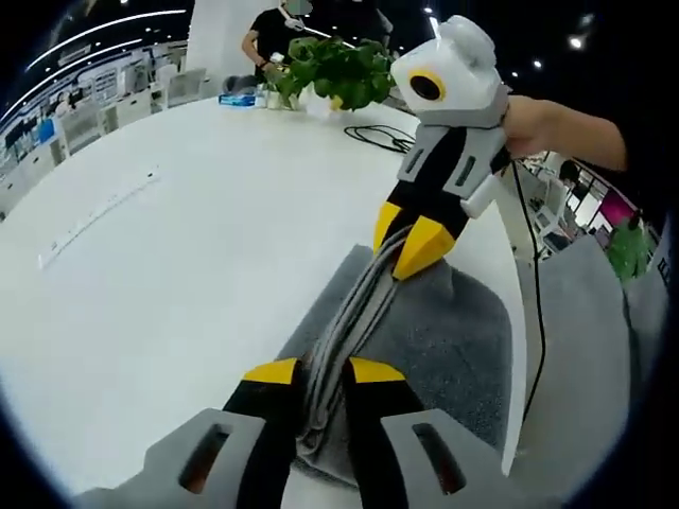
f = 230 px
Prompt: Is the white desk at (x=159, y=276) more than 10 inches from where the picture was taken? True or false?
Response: false

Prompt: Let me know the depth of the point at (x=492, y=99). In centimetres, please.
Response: 9.1

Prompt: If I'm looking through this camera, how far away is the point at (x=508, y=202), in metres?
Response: 3.290

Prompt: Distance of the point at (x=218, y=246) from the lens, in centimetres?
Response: 19.8

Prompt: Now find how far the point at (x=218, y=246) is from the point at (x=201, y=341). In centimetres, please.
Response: 9.6

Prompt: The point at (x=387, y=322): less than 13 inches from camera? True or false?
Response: true

